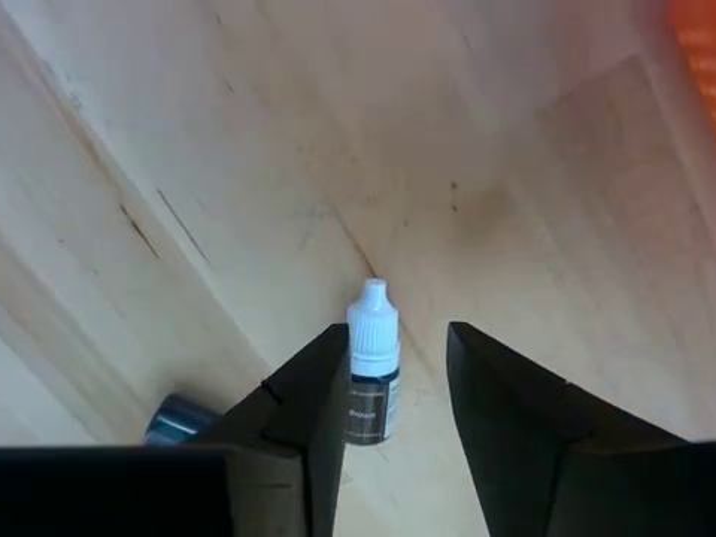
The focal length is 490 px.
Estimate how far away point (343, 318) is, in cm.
14.9
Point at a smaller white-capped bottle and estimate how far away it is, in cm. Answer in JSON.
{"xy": [370, 315], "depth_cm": 13.6}
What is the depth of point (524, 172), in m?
0.133
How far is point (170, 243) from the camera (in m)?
0.144
